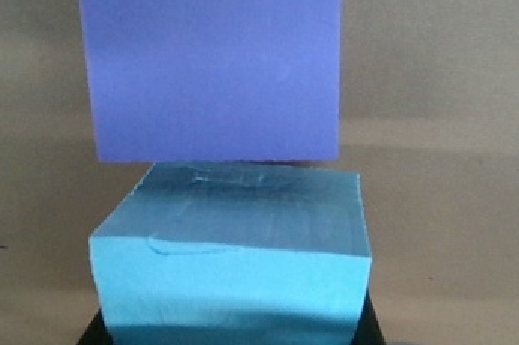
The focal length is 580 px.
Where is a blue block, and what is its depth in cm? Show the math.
Location: (233, 269)
Opposite edges: (102, 314), (359, 314)
Size in the image = 359 − 102 = 257 px
Actual size ≈ 5.8 cm
Depth = focal length × actual size ÷ size in the image = 580 × 5.8 ÷ 257 = 13.1 cm
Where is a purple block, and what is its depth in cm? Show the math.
Location: (212, 8)
Opposite edges: (84, 36), (339, 36)
Size in the image = 339 − 84 = 255 px
Actual size ≈ 5.6 cm
Depth = focal length × actual size ÷ size in the image = 580 × 5.6 ÷ 255 = 12.7 cm
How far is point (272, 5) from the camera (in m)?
0.126
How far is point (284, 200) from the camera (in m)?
0.159
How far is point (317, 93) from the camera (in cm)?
13.2
